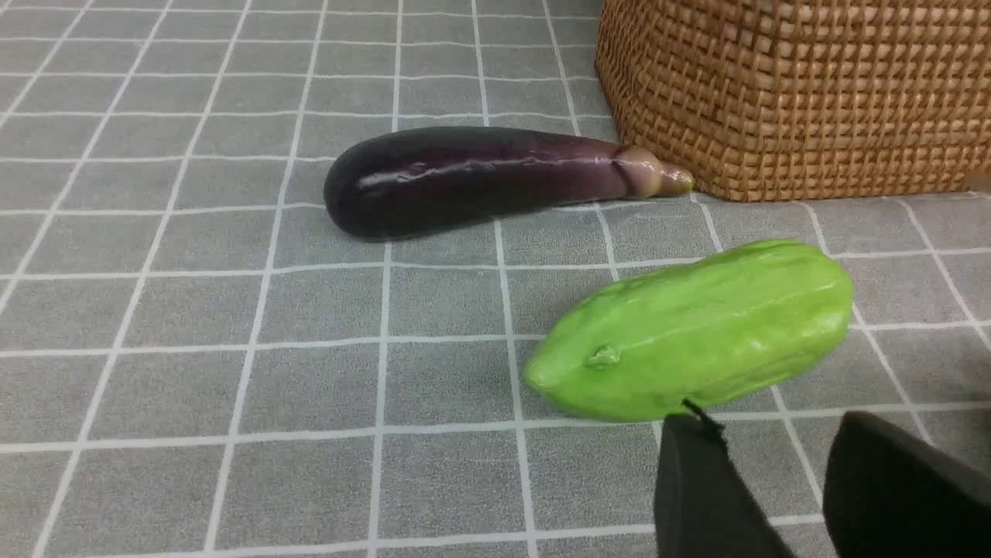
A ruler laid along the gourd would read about 116 mm.
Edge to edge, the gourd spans 48 mm.
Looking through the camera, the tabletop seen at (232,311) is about 271 mm away.
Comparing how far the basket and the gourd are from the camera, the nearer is the gourd.
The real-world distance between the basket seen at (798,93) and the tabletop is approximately 251 mm.
